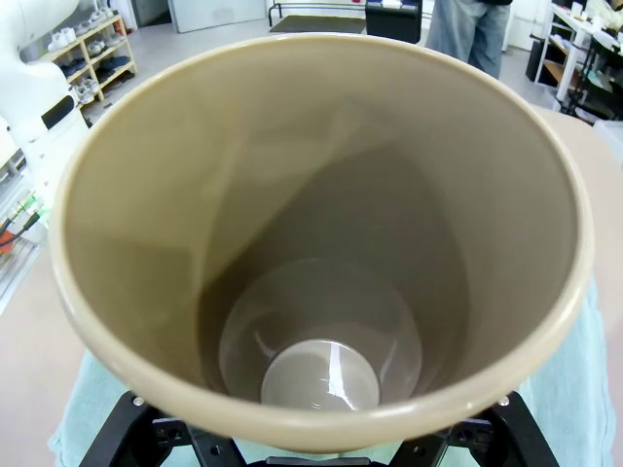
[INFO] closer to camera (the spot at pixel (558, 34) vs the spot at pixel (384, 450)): the spot at pixel (384, 450)
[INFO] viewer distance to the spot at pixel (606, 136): 1.41 meters
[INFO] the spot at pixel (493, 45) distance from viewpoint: 1.28 meters
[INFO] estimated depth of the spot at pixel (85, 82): 2.20 meters
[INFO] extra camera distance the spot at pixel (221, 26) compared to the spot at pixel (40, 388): 3.18 meters
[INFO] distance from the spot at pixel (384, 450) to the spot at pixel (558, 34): 3.05 meters
